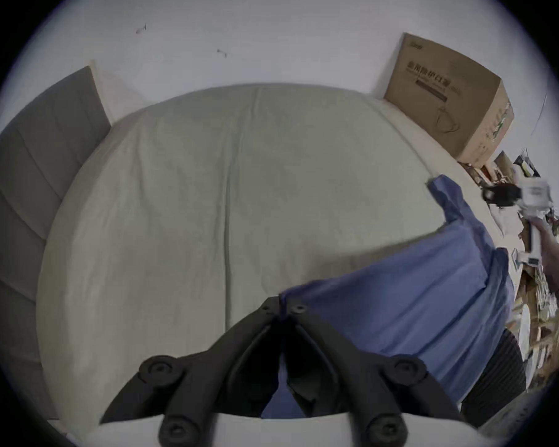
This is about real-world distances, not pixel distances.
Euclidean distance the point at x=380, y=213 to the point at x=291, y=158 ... 18.2 centimetres
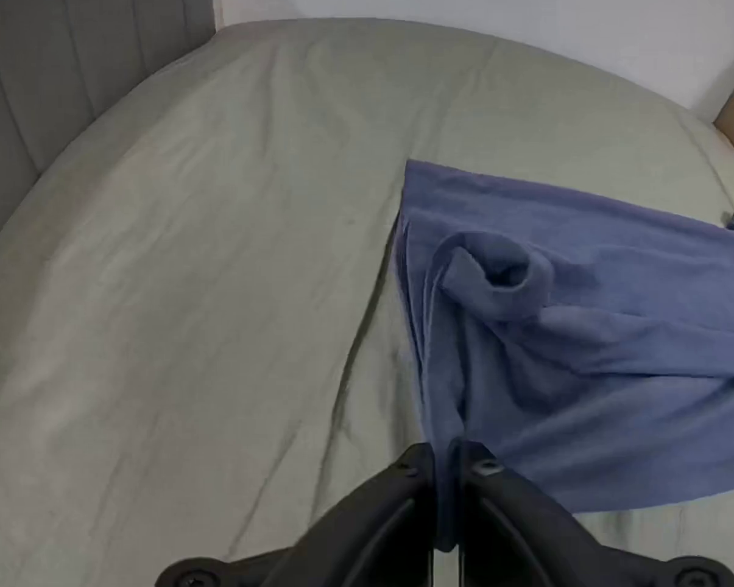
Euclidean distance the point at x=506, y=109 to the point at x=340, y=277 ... 34.7 centimetres
